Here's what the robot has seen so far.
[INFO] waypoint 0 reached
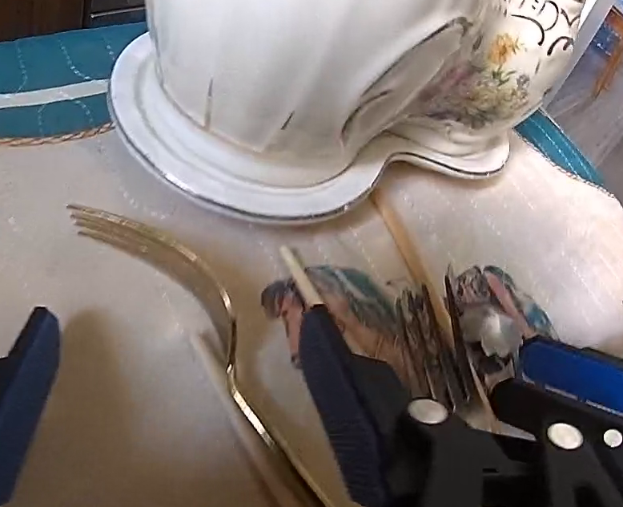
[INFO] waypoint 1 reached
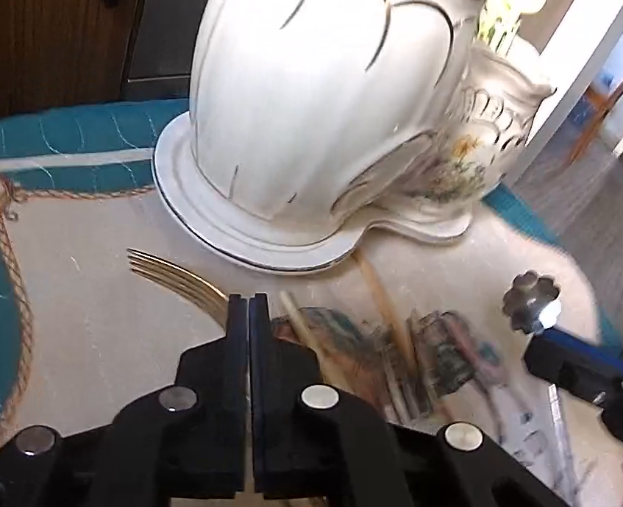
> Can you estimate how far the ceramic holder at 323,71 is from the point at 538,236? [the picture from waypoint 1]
0.278 m.
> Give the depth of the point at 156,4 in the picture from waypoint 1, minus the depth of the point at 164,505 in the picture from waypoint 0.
0.211 m.
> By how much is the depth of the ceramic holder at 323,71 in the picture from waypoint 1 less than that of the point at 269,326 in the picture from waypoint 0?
0.034 m.
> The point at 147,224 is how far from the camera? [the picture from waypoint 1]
0.183 m.
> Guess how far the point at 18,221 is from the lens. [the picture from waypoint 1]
0.151 m.
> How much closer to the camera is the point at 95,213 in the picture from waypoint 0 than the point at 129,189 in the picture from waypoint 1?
0.048 m.
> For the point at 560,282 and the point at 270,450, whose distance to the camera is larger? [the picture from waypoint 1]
The point at 560,282.
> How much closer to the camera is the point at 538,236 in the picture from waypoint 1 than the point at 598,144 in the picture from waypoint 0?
1.395 m.
